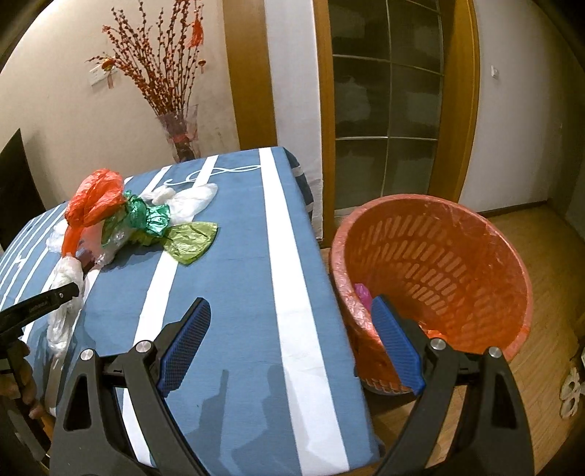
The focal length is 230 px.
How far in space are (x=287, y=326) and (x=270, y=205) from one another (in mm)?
179

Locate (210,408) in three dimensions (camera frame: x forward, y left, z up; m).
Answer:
(0.112, 0.055, -0.114)

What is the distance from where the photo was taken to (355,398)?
0.12 meters

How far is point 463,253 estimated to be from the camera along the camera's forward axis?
30.0 cm

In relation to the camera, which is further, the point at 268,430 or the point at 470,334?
the point at 470,334

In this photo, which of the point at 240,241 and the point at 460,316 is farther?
the point at 460,316

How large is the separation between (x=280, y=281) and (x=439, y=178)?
5.373ft

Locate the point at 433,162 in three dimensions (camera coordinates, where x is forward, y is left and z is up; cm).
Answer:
(139.1, -105.5, 56.9)

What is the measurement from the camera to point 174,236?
0.25 m

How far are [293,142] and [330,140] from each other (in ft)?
0.55

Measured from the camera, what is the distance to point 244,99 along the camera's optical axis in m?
0.76

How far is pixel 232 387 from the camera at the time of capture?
0.13 metres

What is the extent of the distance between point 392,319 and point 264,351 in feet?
0.33

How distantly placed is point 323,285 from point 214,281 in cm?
10.2

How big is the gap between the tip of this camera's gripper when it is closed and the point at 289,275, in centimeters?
7.6

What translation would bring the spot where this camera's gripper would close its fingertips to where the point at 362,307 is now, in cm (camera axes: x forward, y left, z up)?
(5.2, -5.9, -2.3)

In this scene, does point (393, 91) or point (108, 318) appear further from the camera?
point (393, 91)

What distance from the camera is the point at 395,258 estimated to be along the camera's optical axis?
1.226ft

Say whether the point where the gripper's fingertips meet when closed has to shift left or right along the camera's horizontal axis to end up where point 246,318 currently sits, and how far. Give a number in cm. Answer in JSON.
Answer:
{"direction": "left", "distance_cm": 3.8}

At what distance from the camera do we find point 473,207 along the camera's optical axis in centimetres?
135.6

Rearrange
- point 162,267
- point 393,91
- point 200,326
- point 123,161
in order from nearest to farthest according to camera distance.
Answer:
point 200,326, point 162,267, point 123,161, point 393,91

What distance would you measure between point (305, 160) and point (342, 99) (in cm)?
48.9

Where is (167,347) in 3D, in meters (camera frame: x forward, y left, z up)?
(0.068, 0.047, -0.041)

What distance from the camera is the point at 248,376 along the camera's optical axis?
0.435ft

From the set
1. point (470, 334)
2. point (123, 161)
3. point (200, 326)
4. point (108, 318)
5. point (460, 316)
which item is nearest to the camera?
point (200, 326)

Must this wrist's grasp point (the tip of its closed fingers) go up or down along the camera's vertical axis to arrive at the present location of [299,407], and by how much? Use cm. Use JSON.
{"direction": "down", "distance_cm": 7.1}

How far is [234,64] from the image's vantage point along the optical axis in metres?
0.66
